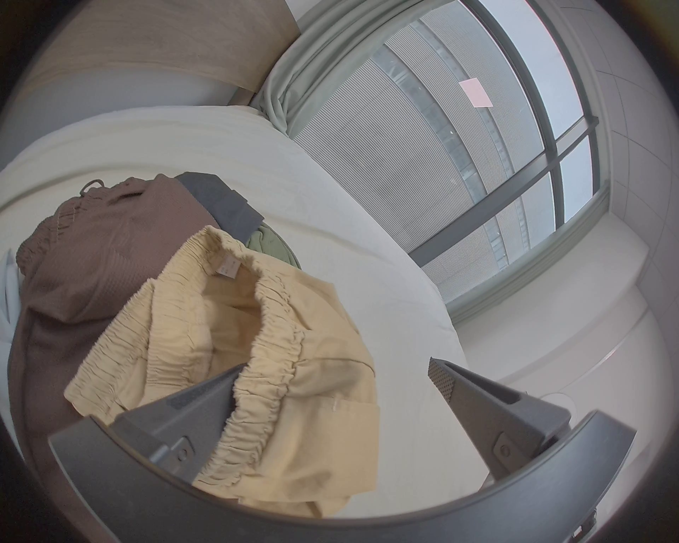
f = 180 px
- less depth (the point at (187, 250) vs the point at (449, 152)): the point at (187, 250)
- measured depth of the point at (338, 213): 0.66 meters
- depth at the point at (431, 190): 1.18 meters
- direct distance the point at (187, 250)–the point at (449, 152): 1.45 meters
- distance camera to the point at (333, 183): 0.91 meters
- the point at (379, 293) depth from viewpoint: 0.53 meters
